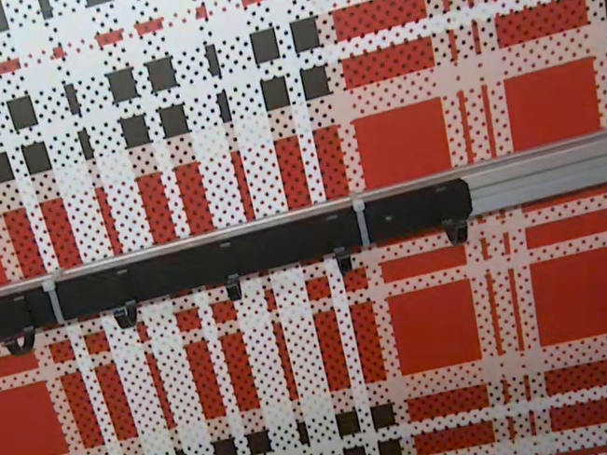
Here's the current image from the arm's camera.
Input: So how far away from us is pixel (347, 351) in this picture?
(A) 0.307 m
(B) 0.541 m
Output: B
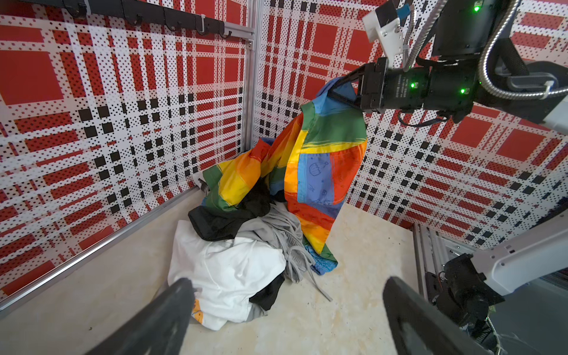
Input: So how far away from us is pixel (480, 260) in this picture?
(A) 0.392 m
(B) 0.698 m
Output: A
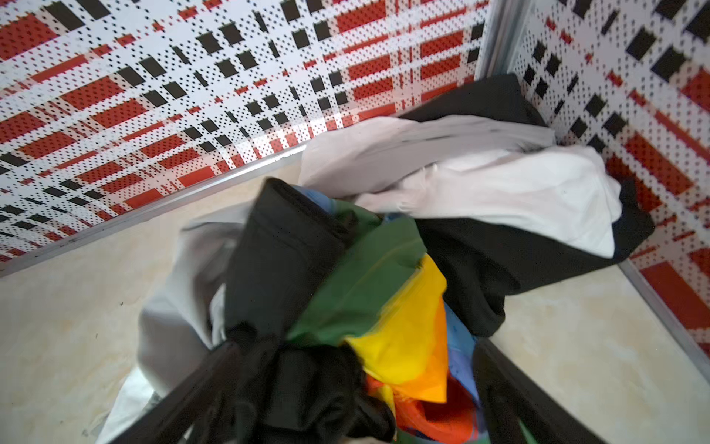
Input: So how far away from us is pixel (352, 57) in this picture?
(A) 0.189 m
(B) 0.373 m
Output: B
